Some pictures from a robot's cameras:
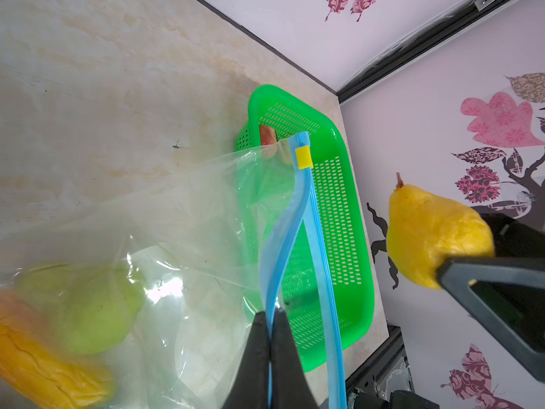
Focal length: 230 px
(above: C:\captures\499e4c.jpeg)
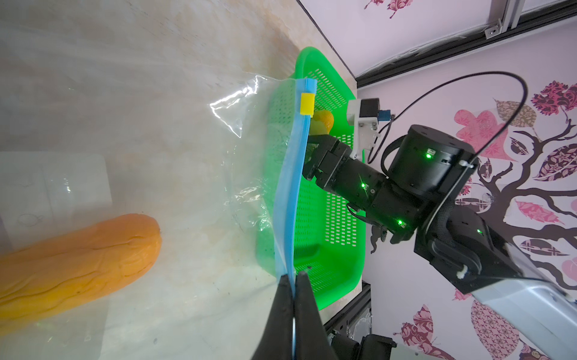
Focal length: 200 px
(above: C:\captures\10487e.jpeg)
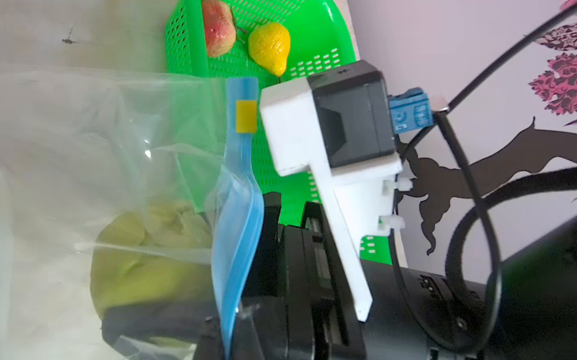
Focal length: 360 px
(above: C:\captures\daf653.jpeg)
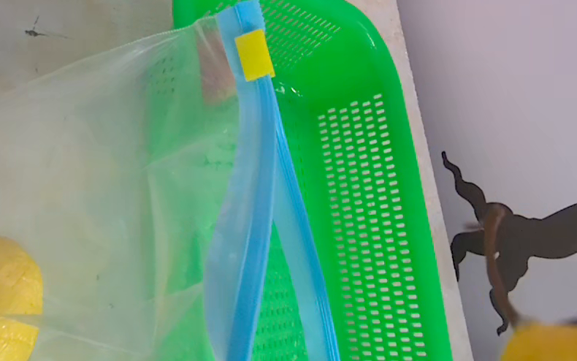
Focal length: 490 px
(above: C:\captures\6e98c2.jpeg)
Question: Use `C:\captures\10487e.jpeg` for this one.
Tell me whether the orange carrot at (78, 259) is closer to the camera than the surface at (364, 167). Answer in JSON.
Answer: {"estimate": true}

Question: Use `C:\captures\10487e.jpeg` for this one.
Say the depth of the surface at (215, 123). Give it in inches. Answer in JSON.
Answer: {"estimate_in": 11.0}

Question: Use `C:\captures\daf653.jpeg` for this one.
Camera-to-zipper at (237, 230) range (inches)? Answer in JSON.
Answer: {"estimate_in": 3.9}

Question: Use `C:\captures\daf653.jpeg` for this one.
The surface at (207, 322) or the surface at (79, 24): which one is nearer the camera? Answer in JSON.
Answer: {"estimate": "surface at (207, 322)"}

